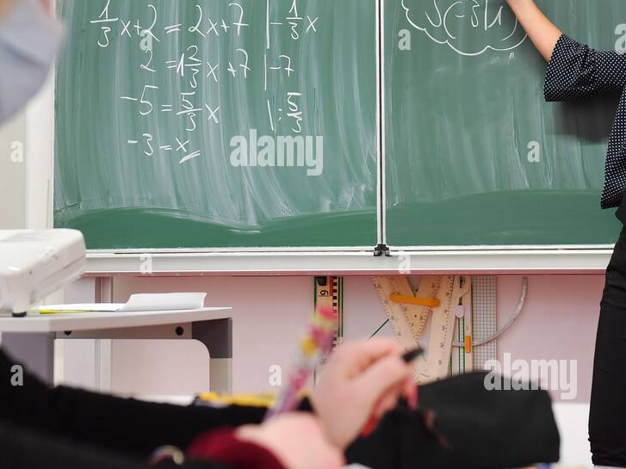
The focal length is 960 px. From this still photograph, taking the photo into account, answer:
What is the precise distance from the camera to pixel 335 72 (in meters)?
2.90

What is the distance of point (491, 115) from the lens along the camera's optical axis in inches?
110

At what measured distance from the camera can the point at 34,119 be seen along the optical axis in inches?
129

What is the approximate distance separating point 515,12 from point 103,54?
4.23 feet

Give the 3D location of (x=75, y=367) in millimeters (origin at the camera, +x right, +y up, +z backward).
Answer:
(-830, -463, -3363)

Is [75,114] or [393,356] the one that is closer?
[393,356]

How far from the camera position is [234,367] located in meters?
3.32

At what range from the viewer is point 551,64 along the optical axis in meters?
2.69

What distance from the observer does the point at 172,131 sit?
9.85 ft

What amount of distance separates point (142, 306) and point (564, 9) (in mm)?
1538

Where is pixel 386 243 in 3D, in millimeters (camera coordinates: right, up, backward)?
(215, -25, -2852)

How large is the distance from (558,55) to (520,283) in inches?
30.7

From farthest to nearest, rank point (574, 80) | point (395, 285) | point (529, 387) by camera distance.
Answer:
1. point (395, 285)
2. point (574, 80)
3. point (529, 387)

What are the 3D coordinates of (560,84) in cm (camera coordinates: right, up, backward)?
(68, 42, -268)

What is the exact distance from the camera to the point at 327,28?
2915 millimetres

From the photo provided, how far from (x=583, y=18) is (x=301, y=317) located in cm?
130

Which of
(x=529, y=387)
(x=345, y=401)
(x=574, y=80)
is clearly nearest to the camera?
(x=345, y=401)

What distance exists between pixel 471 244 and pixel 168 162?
3.16 ft

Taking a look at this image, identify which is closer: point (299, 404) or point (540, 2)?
point (299, 404)

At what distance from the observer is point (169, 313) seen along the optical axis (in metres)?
2.00

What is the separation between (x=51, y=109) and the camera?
324cm

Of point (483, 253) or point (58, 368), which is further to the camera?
point (58, 368)

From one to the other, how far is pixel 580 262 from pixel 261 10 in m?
1.21
